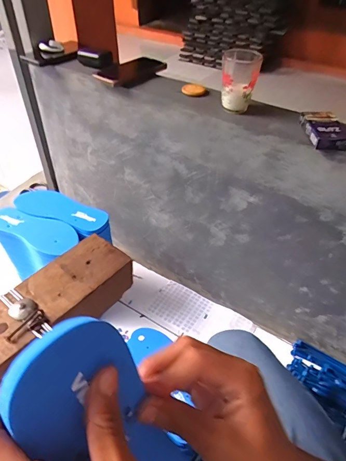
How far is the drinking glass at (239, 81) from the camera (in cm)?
62.5
